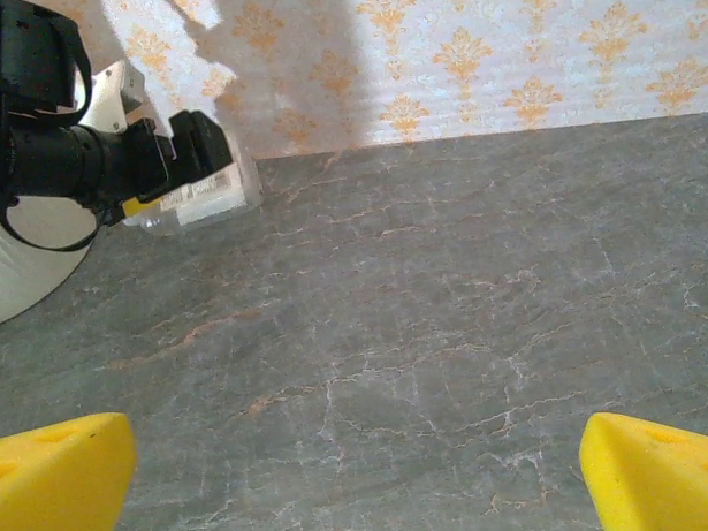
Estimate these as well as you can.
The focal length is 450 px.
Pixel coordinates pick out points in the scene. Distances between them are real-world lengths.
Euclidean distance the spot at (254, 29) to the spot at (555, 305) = 41.5 centimetres
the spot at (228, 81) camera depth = 53.9 centimetres
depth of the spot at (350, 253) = 45.7 centimetres
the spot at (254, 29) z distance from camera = 48.6 centimetres
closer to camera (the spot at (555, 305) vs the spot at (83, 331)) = the spot at (555, 305)
